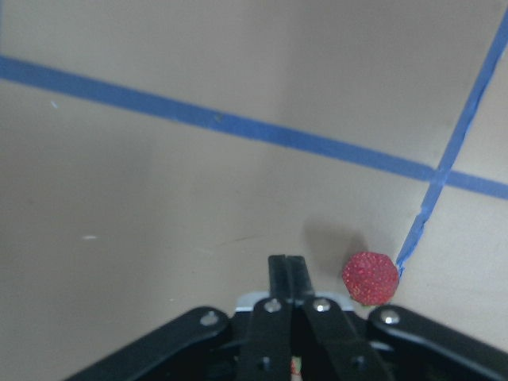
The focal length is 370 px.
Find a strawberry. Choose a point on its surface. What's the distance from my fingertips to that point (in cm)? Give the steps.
Where the fingertips would meet: pixel (287, 279), depth ≈ 15.9 cm
Strawberry: pixel (369, 273), depth ≈ 22.4 cm
Forward = object depth - fingertip depth = 22.4 - 15.9 = 6.5 cm
Right of the fingertips ≈ 5.4 cm
Down from the fingertips ≈ 1.2 cm
Straight-line distance = √(forward² + right² + down²) = √(6.5² + 5.4² + 1.2²) = 8.5 cm
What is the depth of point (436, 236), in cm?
24.1
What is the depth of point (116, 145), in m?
0.179
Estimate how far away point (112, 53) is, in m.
0.163
